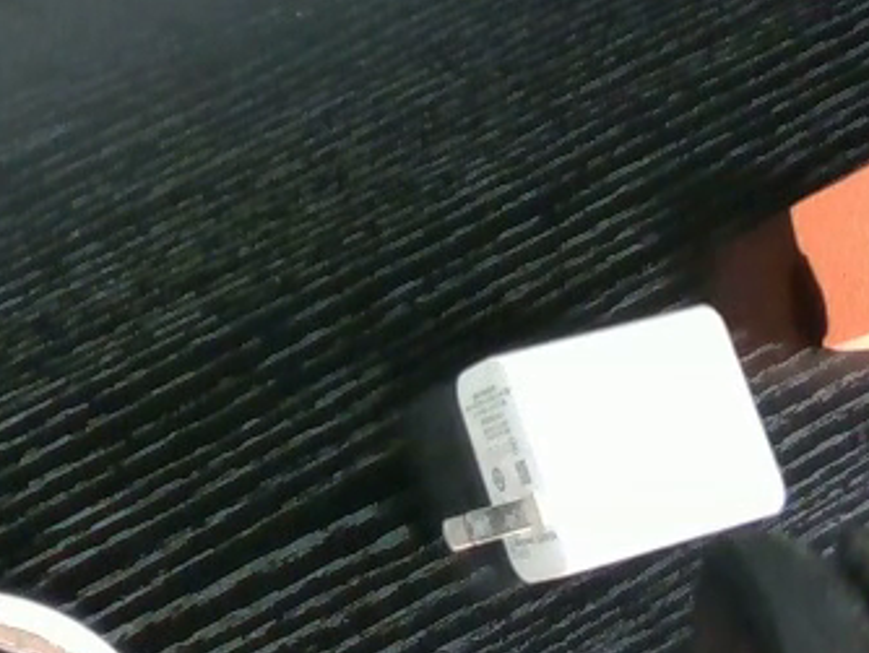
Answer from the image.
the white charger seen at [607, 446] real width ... 2 inches
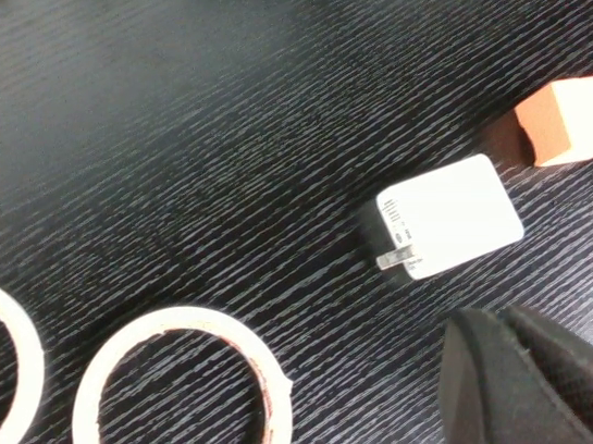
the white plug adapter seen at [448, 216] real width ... 2 inches
